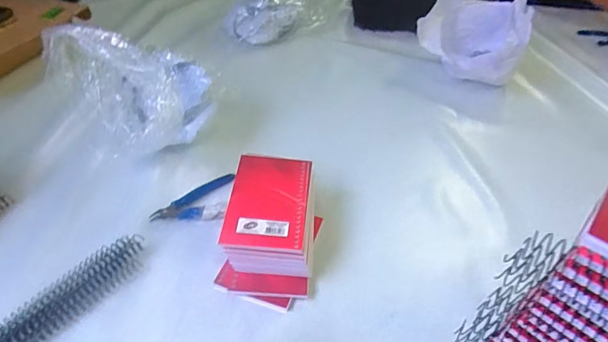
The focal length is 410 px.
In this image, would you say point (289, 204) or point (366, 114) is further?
point (366, 114)

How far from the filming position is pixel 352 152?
63.2cm

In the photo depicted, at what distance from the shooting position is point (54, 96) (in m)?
0.54

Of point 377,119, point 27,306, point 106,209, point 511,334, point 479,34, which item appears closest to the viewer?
point 511,334

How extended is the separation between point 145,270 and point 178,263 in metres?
0.03

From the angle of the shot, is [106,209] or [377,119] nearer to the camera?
[106,209]

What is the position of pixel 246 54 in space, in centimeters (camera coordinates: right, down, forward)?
(-11.7, -23.4, 83.0)

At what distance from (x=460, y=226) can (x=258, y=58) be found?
52.6 centimetres

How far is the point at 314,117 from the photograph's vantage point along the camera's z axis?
2.327ft

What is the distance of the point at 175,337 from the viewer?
0.38 m

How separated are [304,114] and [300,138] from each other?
0.256ft

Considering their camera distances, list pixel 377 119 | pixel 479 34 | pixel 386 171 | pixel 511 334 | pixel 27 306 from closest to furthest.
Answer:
pixel 511 334
pixel 27 306
pixel 386 171
pixel 377 119
pixel 479 34

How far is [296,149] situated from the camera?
62.7cm

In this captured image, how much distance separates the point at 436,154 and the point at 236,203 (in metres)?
0.34

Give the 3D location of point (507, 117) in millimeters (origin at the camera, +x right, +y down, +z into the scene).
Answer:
(349, -91, 706)

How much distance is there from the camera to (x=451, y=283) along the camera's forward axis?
431 millimetres

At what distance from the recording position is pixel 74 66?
52.4 centimetres

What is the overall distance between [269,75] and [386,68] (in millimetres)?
247

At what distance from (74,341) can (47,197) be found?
0.21 metres

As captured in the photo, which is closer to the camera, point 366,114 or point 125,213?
point 125,213

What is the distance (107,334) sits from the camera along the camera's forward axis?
0.38 meters

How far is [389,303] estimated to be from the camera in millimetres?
424

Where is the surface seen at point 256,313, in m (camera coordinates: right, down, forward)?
(-0.047, 0.139, 0.403)
